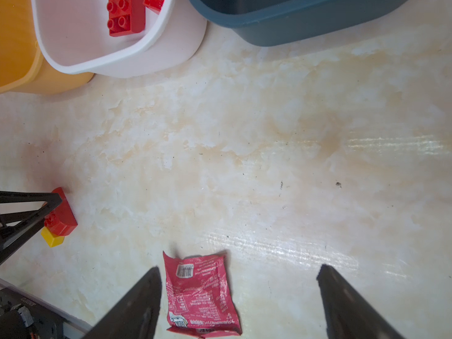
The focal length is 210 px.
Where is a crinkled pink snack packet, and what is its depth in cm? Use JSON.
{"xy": [203, 315], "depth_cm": 20.8}
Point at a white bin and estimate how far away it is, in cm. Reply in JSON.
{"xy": [78, 47], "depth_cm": 21.9}
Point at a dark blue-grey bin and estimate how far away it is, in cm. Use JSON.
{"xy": [273, 13], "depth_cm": 11.1}
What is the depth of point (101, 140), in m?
0.28
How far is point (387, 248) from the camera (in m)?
0.15
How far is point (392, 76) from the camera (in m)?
0.15
